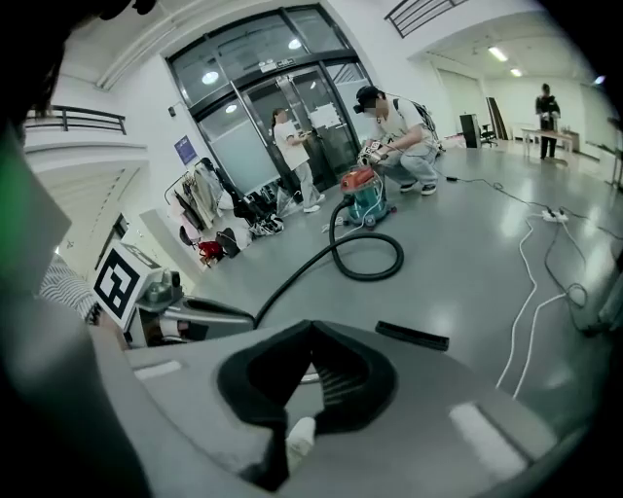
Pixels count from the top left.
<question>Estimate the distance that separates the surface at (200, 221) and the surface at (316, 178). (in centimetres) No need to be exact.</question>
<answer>231 cm</answer>
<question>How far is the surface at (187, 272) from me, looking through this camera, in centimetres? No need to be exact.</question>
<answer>231 cm</answer>
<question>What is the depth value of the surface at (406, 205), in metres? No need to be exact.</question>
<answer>1.17 m</answer>
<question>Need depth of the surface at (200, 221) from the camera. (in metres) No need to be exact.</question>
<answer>2.02 m</answer>
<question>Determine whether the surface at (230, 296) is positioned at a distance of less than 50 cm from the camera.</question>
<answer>no</answer>
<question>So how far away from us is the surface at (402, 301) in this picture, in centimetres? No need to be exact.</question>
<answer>57 cm</answer>
